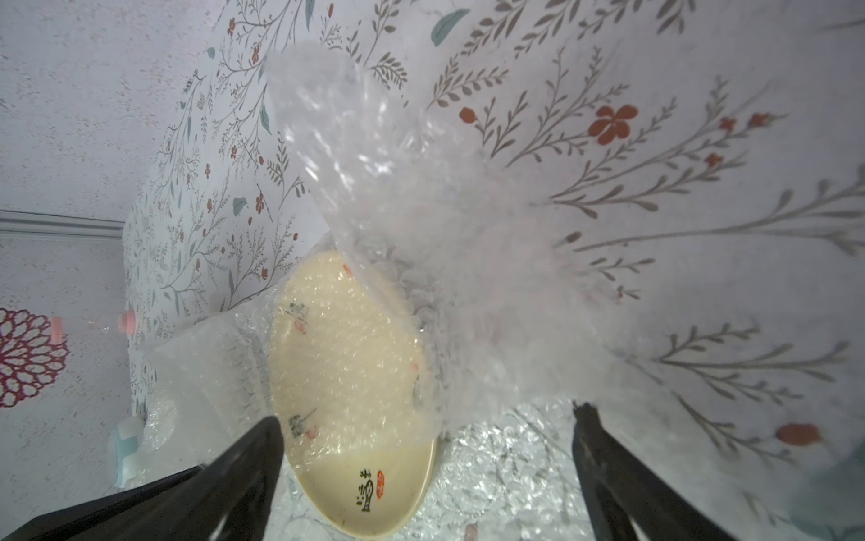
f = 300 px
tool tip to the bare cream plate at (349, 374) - 11.4 cm.
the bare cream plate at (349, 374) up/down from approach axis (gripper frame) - 5.8 cm down.
